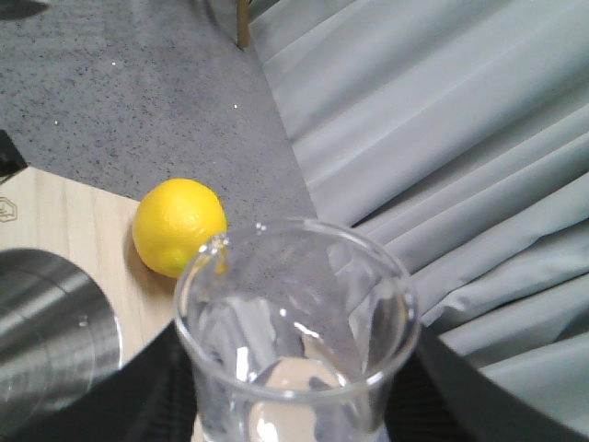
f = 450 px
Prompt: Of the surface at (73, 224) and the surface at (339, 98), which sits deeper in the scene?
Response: the surface at (339, 98)

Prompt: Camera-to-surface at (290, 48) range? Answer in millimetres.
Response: about 807 mm

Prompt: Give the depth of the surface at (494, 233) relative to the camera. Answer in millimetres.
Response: about 541 mm

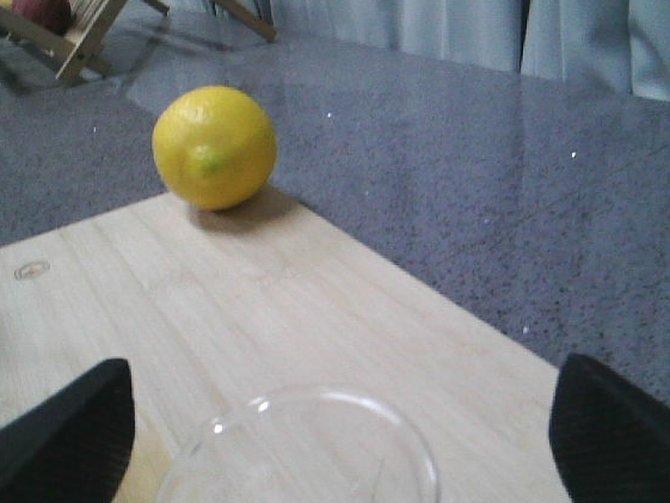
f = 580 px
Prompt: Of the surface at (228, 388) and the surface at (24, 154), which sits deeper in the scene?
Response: the surface at (24, 154)

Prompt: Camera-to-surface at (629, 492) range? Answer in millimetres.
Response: about 91 mm

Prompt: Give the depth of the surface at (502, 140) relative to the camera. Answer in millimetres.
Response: about 434 mm

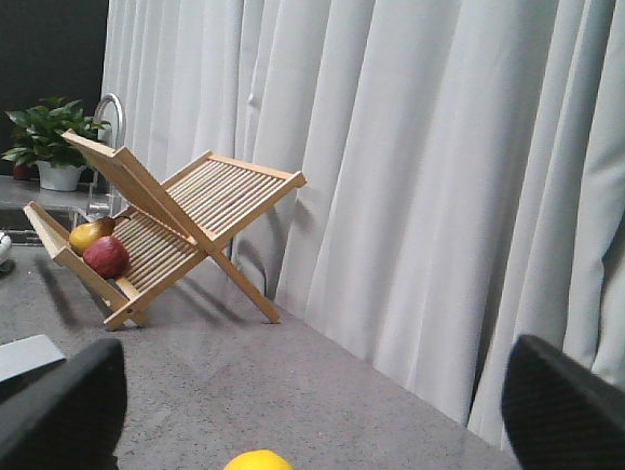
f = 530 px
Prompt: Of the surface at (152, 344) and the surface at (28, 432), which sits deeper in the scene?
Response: the surface at (152, 344)

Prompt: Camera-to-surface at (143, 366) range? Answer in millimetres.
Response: about 706 mm

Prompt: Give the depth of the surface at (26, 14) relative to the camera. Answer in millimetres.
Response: about 2024 mm

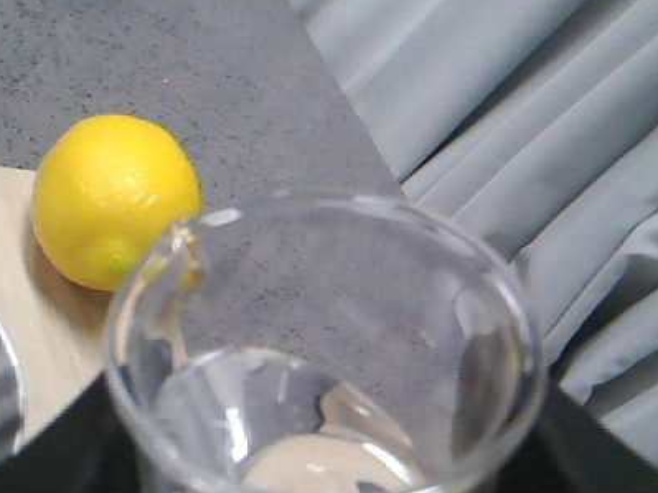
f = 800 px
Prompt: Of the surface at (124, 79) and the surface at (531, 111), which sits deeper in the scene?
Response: the surface at (531, 111)

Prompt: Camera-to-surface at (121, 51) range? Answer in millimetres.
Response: about 501 mm

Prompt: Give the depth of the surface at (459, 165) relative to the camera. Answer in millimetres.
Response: about 637 mm

